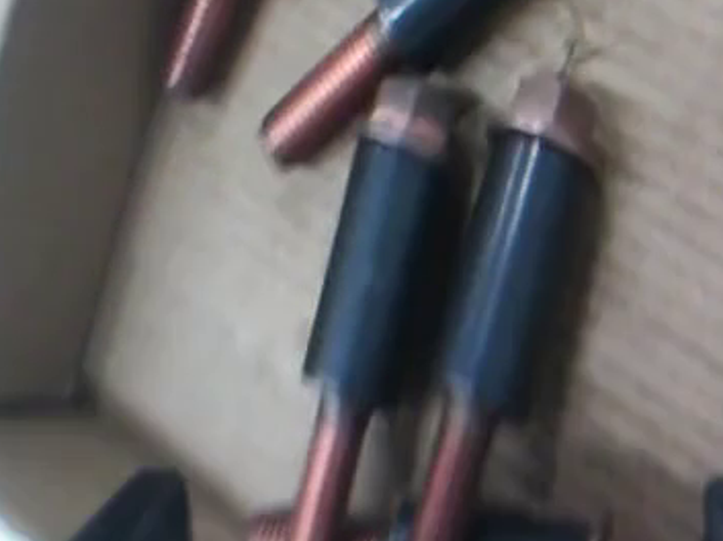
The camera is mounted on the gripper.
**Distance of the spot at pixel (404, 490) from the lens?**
roughly 19.1cm

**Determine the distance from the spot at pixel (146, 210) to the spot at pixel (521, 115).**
roughly 8.9cm

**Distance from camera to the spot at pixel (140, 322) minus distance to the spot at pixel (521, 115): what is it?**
roughly 5.5cm

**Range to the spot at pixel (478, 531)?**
roughly 17.5cm

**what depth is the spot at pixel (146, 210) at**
roughly 21.8cm

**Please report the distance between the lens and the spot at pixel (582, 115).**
roughly 16.5cm

